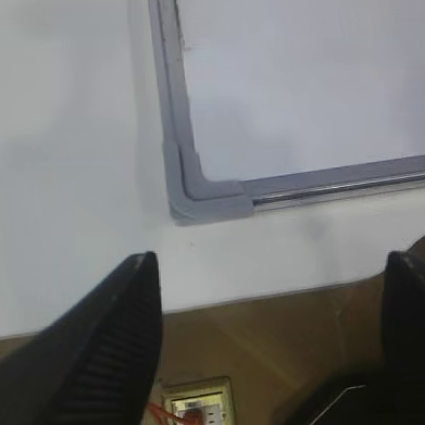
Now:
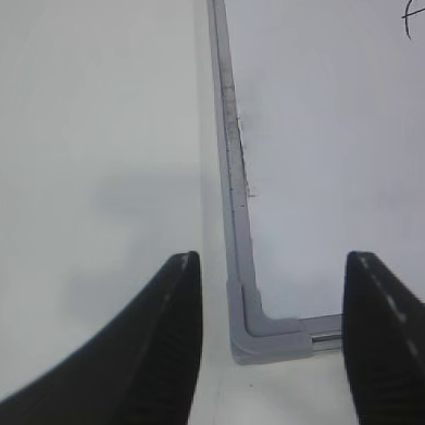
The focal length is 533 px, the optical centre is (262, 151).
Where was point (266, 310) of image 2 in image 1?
[206, 172]
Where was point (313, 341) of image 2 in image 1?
[254, 203]
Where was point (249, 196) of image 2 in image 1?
[184, 49]
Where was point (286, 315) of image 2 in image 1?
[226, 177]
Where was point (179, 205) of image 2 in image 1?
[105, 58]
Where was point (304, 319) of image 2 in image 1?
[245, 180]
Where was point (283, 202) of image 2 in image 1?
[222, 56]
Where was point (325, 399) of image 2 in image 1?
[265, 256]
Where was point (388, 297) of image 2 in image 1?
on the gripper
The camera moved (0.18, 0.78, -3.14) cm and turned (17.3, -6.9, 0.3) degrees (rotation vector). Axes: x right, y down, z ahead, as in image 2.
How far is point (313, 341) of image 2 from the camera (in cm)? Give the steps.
In image 1: (254, 203)
Lens distortion: small
Corrected for the turn = (254, 203) rotated by (-17.3, 6.9, -0.3) degrees = (322, 377)
Disparity in y = 377 − 341 = 36 px
Pixels from centre = 377 − 151 = 226 px
Depth = (focal length × move down − pixels from centre × move ahead) / disparity = (533 × 0.78 − 226 × (-3.14)) / 36 = (415.74 − (-709.64)) / 36 = 1125.38 / 36 = 31.3 cm
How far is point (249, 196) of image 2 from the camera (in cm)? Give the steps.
In image 1: (184, 49)
Lens distortion: small
Corrected for the turn = (184, 49) rotated by (-17.3, 6.9, -0.3) degrees = (250, 212)
Disparity in y = 212 − 196 = 16 px
Pixels from centre = 212 − 151 = 61 px
Depth = (focal length × move down − pixels from centre × move ahead) / disparity = (533 × 0.78 − 61 × (-3.14)) / 16 = (415.74 − (-191.54)) / 16 = 607.28 / 16 = 38.0 cm
